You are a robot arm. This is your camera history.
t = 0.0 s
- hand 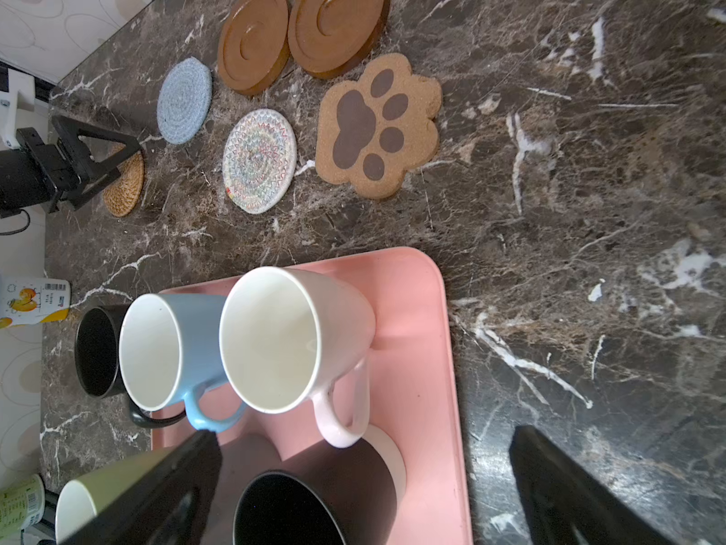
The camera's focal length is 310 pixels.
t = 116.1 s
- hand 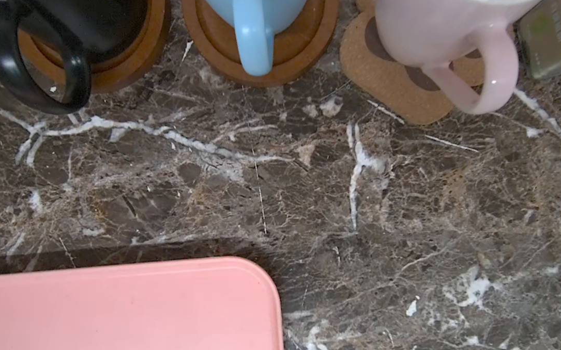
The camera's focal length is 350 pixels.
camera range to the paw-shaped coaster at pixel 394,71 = 247 millimeters
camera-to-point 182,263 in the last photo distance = 235 millimeters
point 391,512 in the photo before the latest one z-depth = 208 millimeters
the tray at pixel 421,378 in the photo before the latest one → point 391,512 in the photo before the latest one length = 86 millimeters
